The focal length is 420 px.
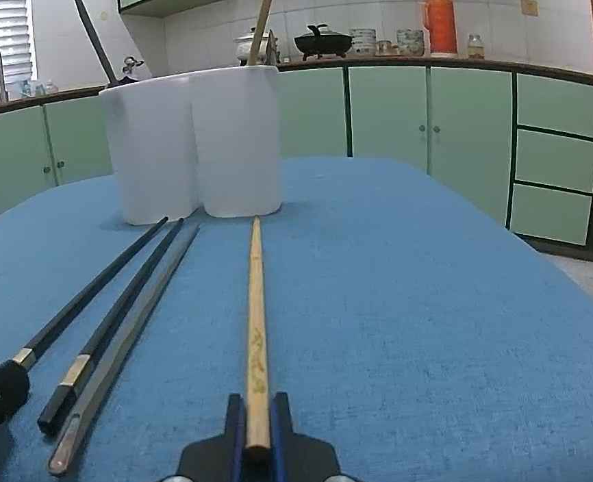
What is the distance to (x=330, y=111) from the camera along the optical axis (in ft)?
6.059

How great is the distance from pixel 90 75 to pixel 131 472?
2.576 metres

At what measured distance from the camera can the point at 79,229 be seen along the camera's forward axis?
0.351 m

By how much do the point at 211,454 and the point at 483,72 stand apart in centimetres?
177.4

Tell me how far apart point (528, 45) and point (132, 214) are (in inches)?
86.79

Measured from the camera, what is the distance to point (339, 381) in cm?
14.0

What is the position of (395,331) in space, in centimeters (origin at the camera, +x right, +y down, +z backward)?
(4.2, 3.7, -17.0)

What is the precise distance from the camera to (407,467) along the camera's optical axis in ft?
0.337

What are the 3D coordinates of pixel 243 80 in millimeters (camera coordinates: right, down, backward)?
(-38, -125, -307)

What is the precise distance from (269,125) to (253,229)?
93 mm

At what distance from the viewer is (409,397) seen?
131 millimetres

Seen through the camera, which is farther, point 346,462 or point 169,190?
point 169,190

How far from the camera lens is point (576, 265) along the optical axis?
147.9 cm

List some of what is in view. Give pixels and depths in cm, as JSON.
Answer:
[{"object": "light wooden chopstick", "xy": [256, 323], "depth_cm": 16.6}]

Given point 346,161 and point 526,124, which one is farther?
point 526,124

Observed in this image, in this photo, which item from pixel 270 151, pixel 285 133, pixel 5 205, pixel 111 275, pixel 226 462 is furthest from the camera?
pixel 285 133

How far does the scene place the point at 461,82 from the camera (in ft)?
5.064

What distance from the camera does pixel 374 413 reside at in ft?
0.407
